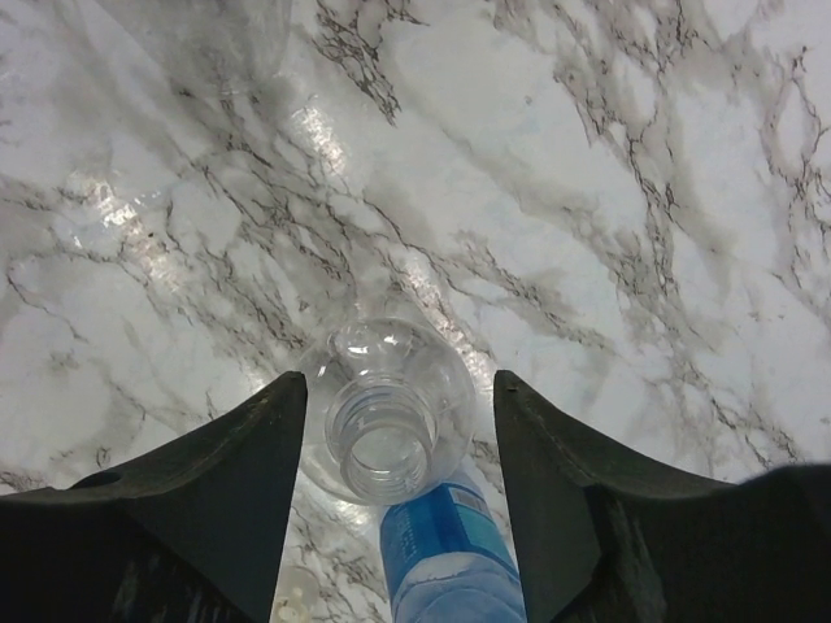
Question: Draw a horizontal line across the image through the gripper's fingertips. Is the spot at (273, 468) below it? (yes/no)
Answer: yes

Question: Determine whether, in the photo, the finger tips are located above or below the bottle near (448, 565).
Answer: above

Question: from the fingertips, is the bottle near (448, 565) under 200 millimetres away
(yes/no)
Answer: yes

